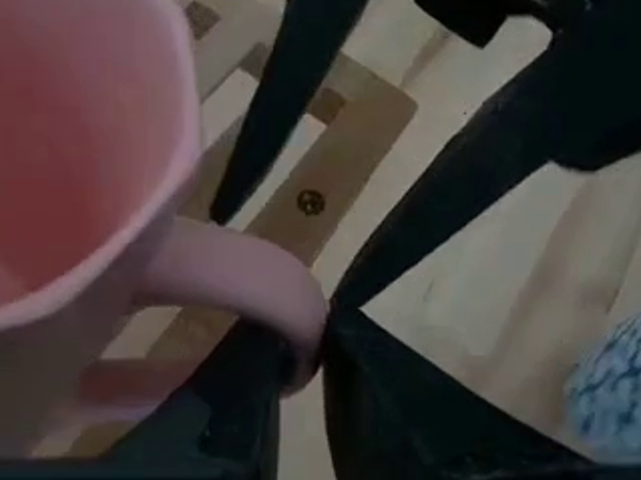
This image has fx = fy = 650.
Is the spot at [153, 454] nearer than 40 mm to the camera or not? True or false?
False
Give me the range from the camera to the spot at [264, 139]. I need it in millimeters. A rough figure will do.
113 mm
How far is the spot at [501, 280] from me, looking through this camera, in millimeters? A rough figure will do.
402 mm
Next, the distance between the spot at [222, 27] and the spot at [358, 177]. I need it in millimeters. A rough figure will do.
66 mm
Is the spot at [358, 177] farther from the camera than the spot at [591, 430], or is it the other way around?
The spot at [591, 430]
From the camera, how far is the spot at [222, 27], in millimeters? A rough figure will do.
204 mm
